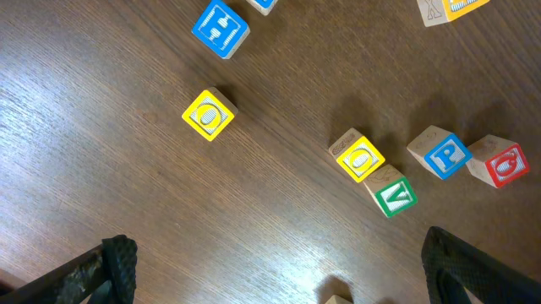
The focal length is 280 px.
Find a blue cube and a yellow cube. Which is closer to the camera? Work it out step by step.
Blue cube: pixel (221, 29), depth ≈ 19.4 cm
Yellow cube: pixel (361, 159), depth ≈ 22.5 cm
Depths: 19.4 < 22.5
Closer: blue cube
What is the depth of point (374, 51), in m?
0.23
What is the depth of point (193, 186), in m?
0.26
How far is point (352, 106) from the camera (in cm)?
24.2
